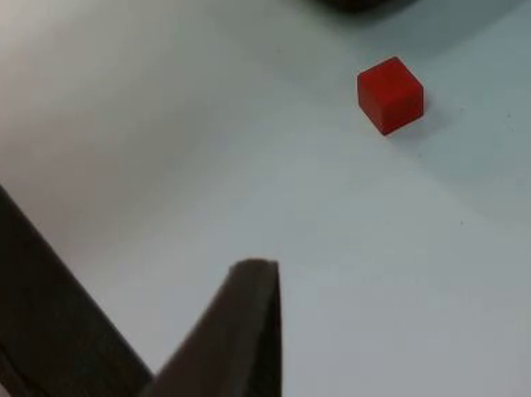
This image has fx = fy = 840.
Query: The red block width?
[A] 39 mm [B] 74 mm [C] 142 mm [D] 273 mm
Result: A
